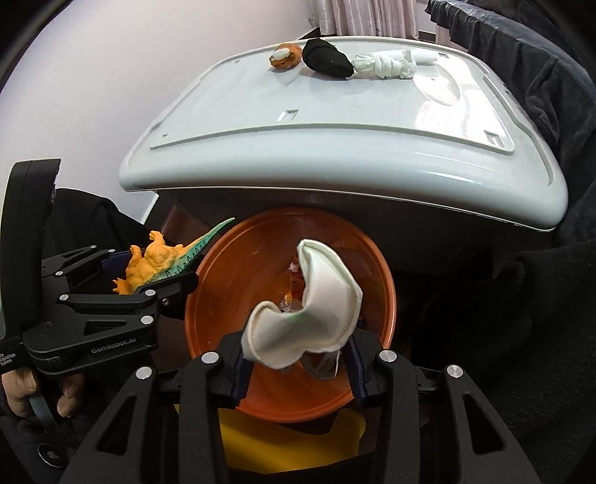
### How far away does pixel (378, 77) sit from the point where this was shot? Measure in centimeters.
Roughly 23.0cm.

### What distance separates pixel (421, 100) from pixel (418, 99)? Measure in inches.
Roughly 0.2in in a straight line.

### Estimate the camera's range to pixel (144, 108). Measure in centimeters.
47.9cm, roughly.

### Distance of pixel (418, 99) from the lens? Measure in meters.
0.197m, roughly.

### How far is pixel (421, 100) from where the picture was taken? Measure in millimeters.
195mm or so.

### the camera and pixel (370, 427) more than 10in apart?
yes

